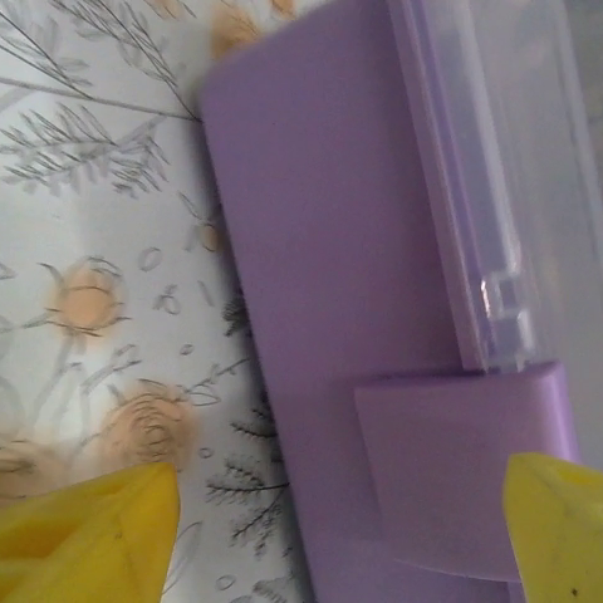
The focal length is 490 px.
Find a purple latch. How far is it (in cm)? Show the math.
Position in the image: (466, 466)
Opposite edges: (460, 375), (482, 578)
Apparent size = sqrt((482 - 460)**2 + (578 - 375)**2) = 204 px
Actual size ~ 5.1 cm
Depth = focal length * actual size / apparent size = 490 * 5.1 / 204 = 12.2 cm
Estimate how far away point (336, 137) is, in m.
0.124
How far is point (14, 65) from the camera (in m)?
0.109
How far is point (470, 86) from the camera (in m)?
0.110
